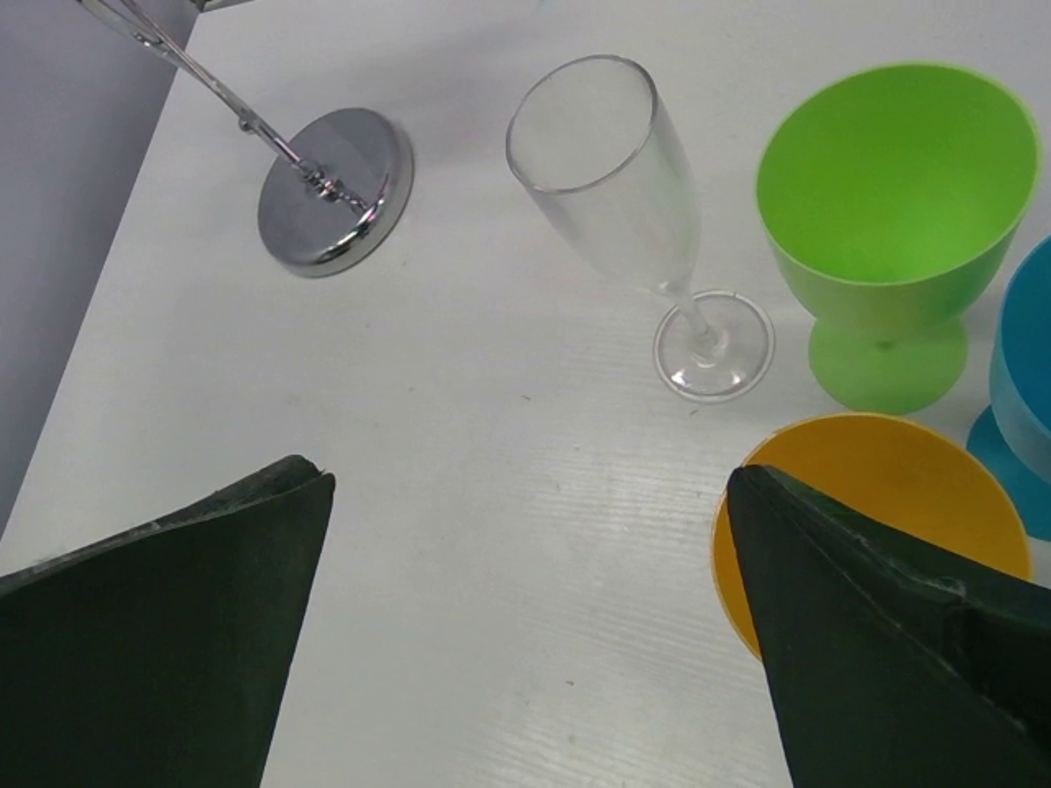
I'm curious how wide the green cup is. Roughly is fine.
8 cm wide.
